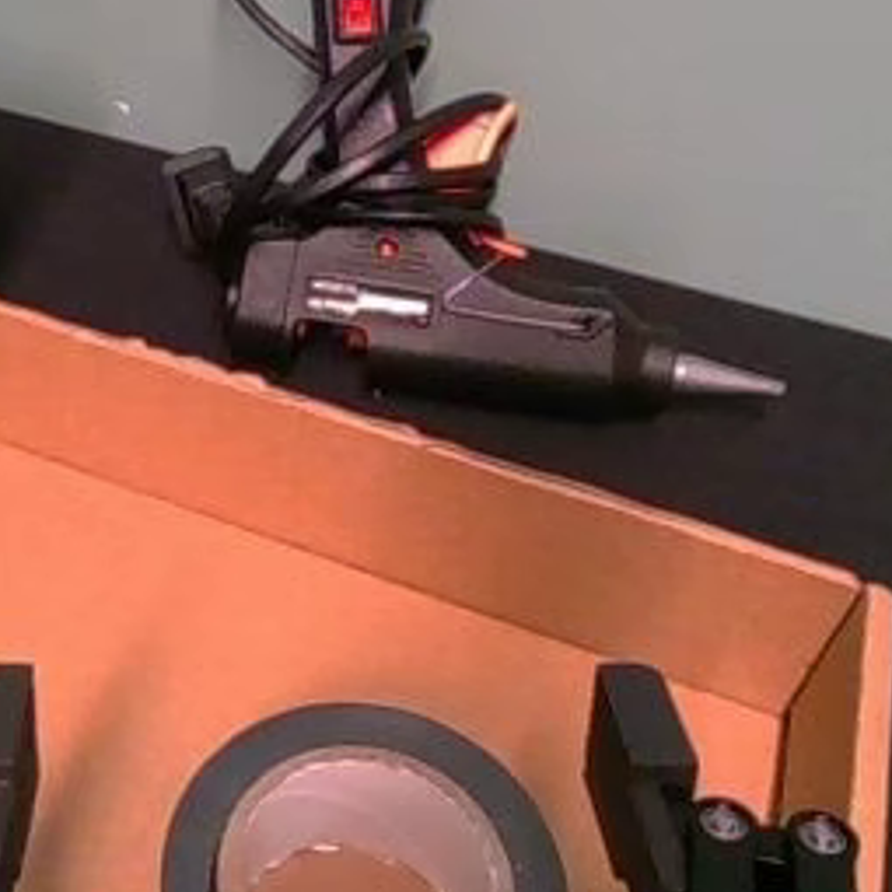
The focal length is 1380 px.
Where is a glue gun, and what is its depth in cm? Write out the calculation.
Position in the image: (435, 292)
Edge pixels: (232, 351), (517, 131)
Size in the image = sqrt((517 - 232)**2 + (351 - 131)**2) = 360 px
True size ~ 8.3 cm
Depth = focal length * true size / size in the image = 1380 * 8.3 / 360 = 31.8 cm
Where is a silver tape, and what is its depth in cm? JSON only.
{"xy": [365, 851], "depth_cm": 23.0}
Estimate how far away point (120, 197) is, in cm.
38.0
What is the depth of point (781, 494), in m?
0.301
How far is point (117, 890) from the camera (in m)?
0.223
